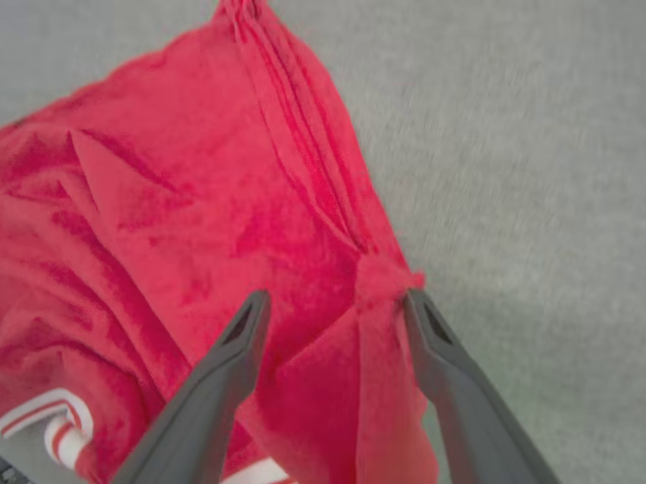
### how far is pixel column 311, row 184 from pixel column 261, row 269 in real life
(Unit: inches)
2.2

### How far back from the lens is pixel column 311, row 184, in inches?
7.5

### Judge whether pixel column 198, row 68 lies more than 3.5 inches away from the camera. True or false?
True.

